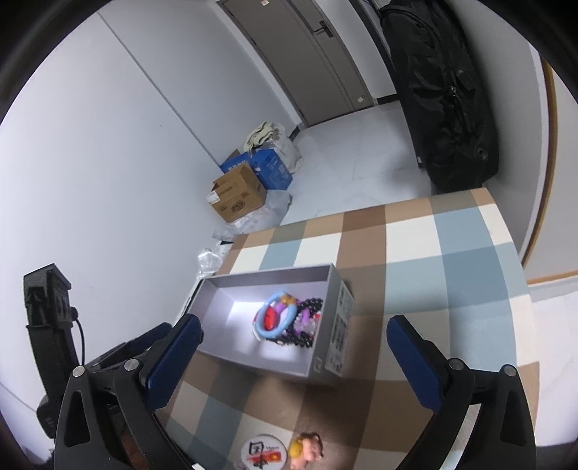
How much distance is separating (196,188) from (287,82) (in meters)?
1.71

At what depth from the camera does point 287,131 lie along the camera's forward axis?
2.10 metres

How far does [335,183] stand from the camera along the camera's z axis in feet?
3.96

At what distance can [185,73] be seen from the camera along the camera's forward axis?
1.03 meters

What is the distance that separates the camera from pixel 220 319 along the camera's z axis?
286 millimetres

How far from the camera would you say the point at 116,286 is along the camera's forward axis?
0.73 meters

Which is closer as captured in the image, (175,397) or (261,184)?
(175,397)

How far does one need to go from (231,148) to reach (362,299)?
1.51 metres

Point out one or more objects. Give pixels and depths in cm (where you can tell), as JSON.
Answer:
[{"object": "light blue ring bracelet", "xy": [277, 318]}, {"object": "white round badge", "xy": [263, 452]}, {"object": "grey open box", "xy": [336, 325], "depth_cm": 17.5}, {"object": "checked tabletop", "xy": [434, 260], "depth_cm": 19.8}, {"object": "black bead bracelet", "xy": [307, 338]}]

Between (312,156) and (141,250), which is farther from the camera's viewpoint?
(312,156)

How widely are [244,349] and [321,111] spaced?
2.51 m

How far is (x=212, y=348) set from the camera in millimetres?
264

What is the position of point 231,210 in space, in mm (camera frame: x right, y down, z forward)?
(-350, -224, 1179)

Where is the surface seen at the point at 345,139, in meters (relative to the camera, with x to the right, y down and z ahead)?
(0.403, -0.890, 1.579)

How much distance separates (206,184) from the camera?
1.22 meters

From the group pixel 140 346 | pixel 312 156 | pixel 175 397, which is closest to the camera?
pixel 140 346

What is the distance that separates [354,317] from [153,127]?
1.30 m

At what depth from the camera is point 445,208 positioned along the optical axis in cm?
22.5
